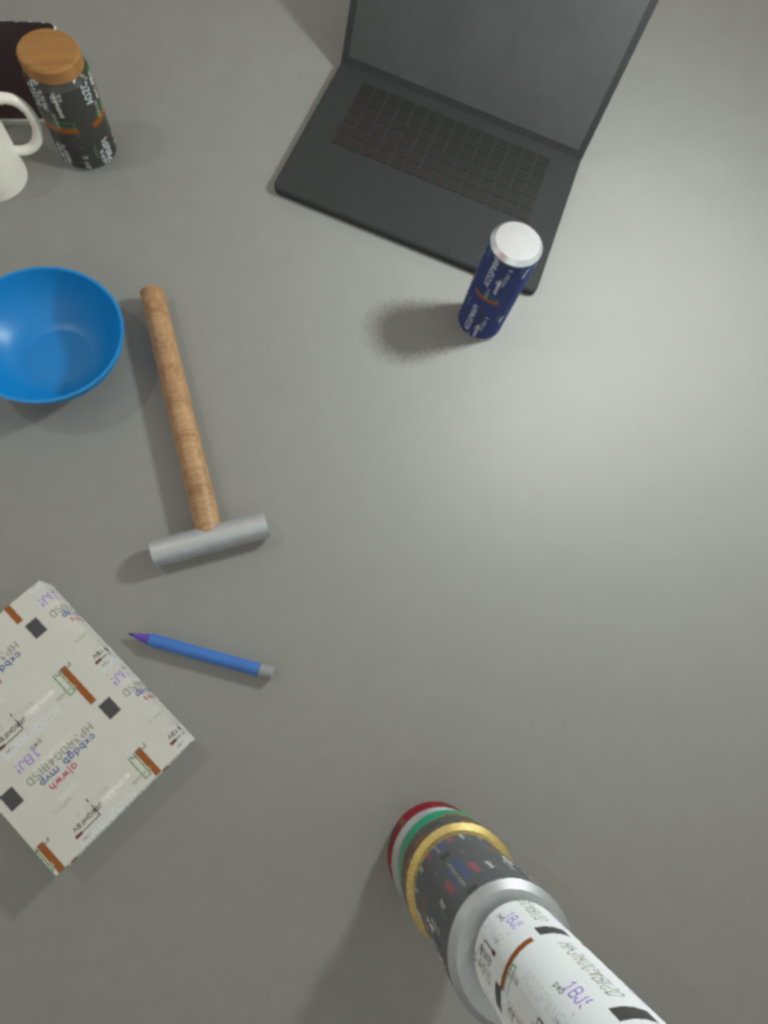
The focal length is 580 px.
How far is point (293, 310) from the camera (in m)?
0.664
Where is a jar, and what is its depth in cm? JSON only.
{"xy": [66, 97], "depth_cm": 59.3}
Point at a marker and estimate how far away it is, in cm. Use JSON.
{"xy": [205, 655], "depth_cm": 53.9}
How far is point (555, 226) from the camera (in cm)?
73.3
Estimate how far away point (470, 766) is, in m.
0.553
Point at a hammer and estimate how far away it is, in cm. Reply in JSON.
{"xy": [189, 453], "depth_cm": 57.6}
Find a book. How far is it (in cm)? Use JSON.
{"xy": [72, 728], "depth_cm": 49.4}
